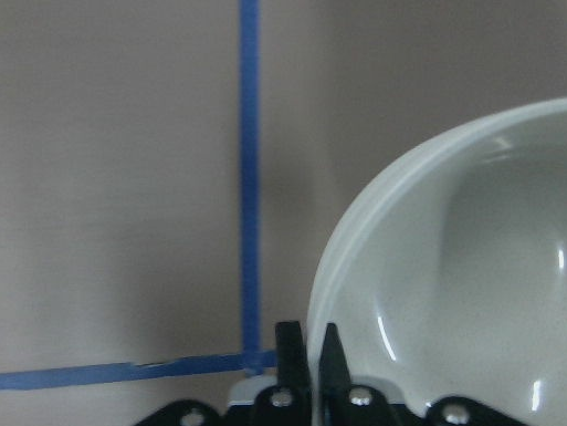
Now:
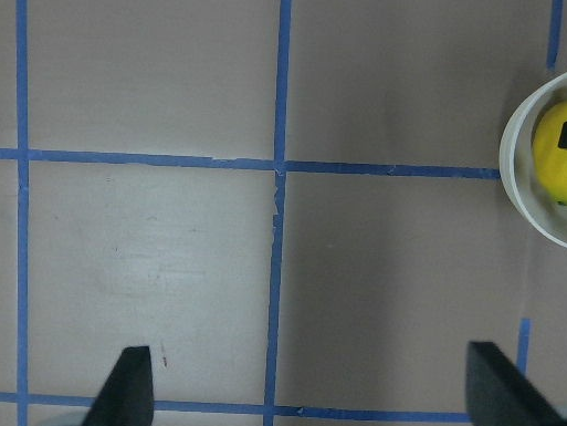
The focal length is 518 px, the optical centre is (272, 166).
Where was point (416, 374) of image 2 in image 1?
out of view
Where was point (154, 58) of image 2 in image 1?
[78, 221]
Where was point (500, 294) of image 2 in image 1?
out of view
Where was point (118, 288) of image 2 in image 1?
out of view
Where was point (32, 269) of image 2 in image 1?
out of view
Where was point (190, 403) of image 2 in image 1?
out of view
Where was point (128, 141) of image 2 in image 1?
[53, 355]
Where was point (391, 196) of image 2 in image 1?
hidden
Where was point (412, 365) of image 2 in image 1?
out of view
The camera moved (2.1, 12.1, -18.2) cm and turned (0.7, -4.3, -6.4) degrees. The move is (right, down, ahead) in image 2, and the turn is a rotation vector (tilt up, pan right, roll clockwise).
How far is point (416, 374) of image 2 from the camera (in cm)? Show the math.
In image 1: out of view, so can't triangulate
Depth by eye ≈ 51.2 cm
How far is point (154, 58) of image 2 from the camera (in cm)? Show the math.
In image 1: (78, 221)
Lens distortion: small
With the camera's turn undone = (78, 221) rotated by (-0.7, 4.3, 6.4) degrees = (116, 207)
Disparity in y = 207 - 58 = 149 px
Pixels from centre = 207 - 166 = 41 px
Depth = (focal length * move down - pixels from centre * move ahead) / disparity = (518 * 12.1 - 41 * (-18.2)) / 149 = (6267.8 - (-746.2)) / 149 = 7014 / 149 = 47.1 cm
